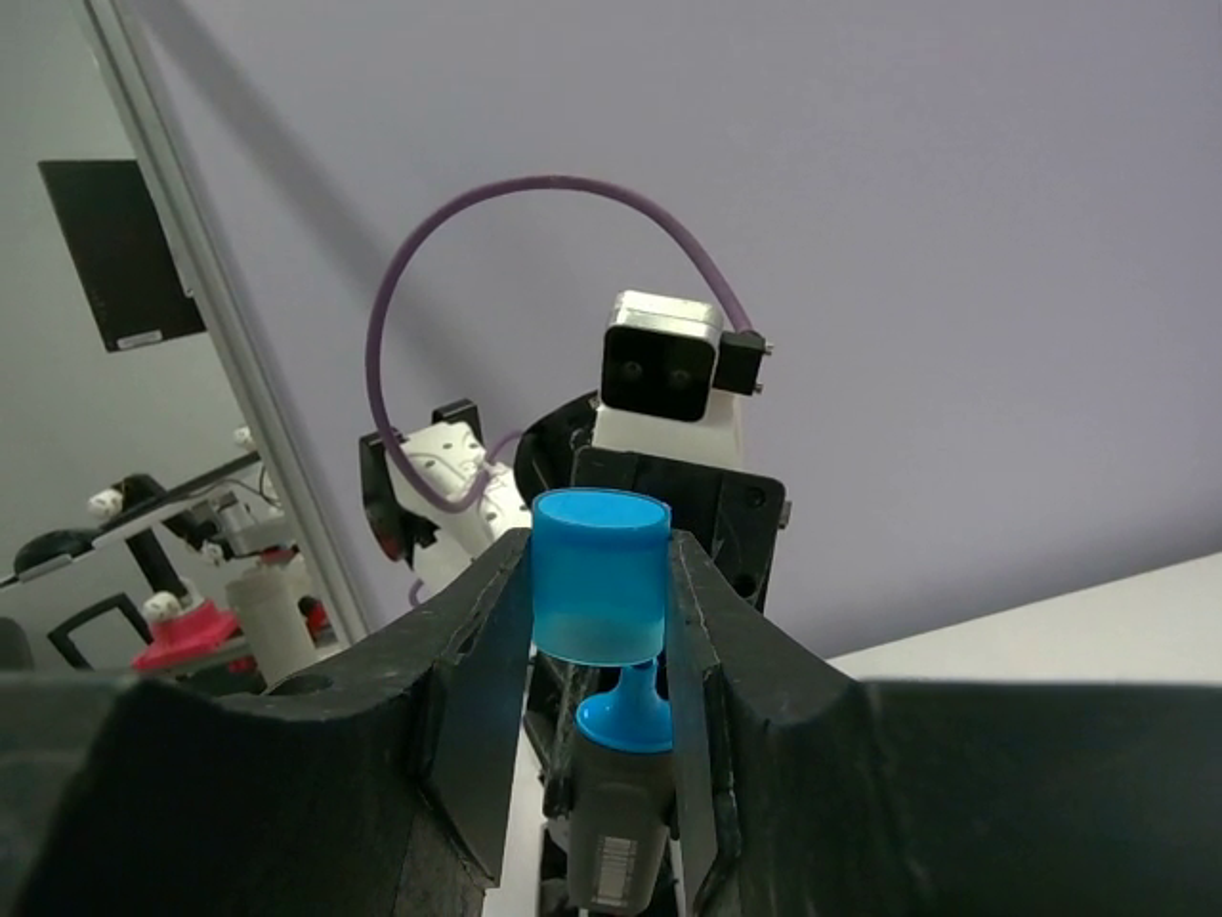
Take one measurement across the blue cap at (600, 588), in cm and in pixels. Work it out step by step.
Physical size ≈ 3.2 cm
Endpoints: (600, 491), (600, 665)
Size in pixels = 665 - 491 = 174 px
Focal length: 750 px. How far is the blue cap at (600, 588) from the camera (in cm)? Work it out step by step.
Depth = focal length × physical size / size in pixels = 750 × 3.2 / 174 = 13.8 cm
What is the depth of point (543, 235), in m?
0.74
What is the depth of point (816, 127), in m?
0.72
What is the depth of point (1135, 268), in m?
0.77
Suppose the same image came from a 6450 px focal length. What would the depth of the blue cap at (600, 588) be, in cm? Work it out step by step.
Depth = focal length × physical size / size in pixels = 6450 × 3.2 / 174 = 118.6 cm
